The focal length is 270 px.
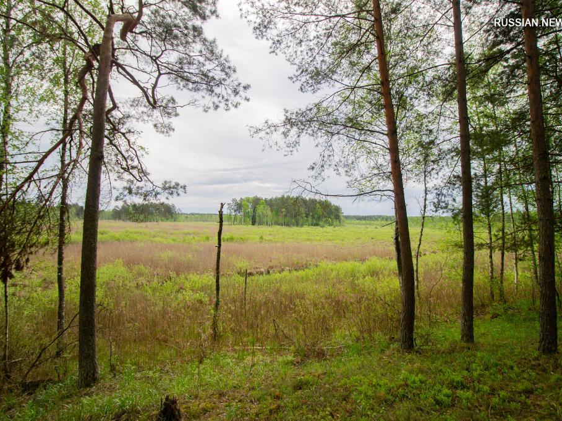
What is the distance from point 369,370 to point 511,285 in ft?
31.6

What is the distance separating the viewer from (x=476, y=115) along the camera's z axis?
908 centimetres

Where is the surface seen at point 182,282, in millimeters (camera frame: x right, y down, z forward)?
(-4670, 3449, 12994)

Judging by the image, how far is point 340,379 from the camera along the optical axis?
432cm

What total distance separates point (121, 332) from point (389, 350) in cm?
693

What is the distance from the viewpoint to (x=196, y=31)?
6.54 m

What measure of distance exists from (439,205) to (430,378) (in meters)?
3.59

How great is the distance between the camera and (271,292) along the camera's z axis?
10.9 m

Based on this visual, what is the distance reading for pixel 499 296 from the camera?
9.16 meters

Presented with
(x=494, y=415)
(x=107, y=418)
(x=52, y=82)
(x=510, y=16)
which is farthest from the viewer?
(x=52, y=82)

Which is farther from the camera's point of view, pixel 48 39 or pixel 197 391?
pixel 48 39

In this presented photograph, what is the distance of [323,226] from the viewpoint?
228 ft

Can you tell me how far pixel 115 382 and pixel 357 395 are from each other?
439 cm

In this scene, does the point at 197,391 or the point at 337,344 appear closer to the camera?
the point at 197,391

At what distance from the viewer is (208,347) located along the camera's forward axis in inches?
262

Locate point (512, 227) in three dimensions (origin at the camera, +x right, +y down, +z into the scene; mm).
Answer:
(7464, 554, 8265)

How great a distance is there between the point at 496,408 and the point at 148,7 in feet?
30.6

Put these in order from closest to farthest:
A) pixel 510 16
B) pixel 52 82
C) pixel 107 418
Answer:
pixel 107 418
pixel 510 16
pixel 52 82

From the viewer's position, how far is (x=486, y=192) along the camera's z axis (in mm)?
6134

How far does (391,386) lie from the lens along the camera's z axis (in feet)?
12.5

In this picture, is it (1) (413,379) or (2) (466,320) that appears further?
(2) (466,320)

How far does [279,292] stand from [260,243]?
56.7 feet

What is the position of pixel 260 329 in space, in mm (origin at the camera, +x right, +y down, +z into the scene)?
(-551, 3400, 7623)
